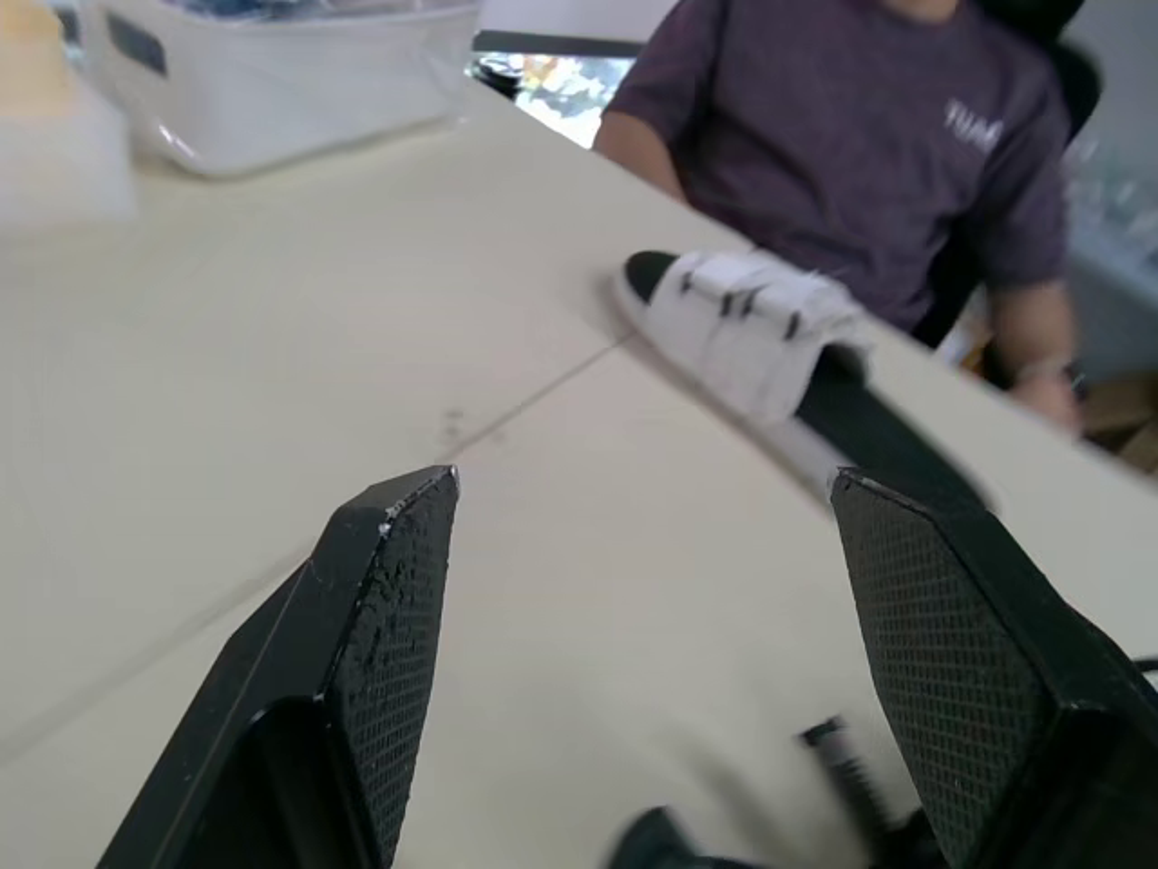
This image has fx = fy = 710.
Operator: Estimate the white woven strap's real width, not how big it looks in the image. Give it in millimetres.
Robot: 99
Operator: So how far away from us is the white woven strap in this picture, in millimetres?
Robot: 381
